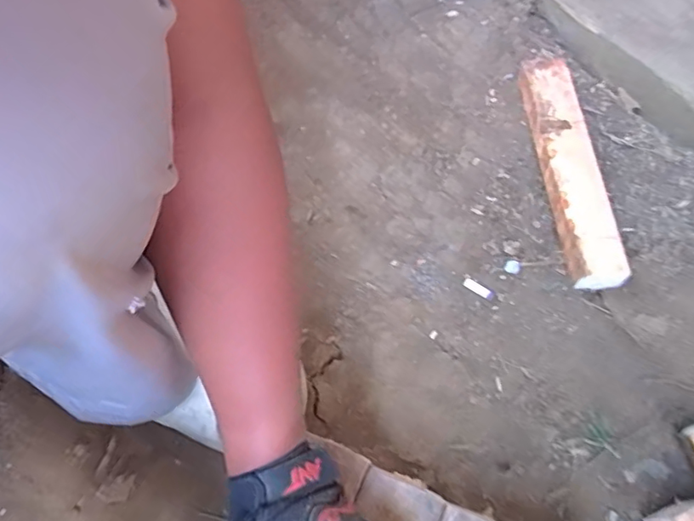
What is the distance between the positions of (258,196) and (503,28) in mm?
511

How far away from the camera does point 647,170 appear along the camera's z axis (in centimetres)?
58.9

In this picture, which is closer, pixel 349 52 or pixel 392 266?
pixel 392 266

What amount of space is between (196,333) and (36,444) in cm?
29.8

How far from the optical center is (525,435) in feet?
1.59

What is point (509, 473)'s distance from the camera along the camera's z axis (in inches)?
18.56

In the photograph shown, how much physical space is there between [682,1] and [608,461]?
508 millimetres

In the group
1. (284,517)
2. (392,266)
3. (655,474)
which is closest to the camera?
(284,517)

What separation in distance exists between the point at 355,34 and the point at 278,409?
49.1 cm

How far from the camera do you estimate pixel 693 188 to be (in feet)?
1.85

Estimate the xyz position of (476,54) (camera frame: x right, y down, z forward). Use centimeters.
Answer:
(15.6, -24.8, 65.9)

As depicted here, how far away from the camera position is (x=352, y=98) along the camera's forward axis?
628 millimetres

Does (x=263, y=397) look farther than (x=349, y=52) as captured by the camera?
No

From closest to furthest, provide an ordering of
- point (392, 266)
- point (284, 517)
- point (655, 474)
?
point (284, 517)
point (655, 474)
point (392, 266)

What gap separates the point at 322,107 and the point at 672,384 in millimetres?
444

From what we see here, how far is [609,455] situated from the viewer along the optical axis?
472 millimetres

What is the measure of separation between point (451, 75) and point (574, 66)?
15.2cm

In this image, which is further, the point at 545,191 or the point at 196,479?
the point at 545,191

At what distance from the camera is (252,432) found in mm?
327

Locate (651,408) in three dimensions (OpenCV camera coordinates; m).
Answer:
(0.268, 0.130, 0.482)

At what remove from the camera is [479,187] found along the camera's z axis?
0.60 meters

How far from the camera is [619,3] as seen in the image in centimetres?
62.9

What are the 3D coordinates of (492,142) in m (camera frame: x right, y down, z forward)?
(0.165, -0.134, 0.623)
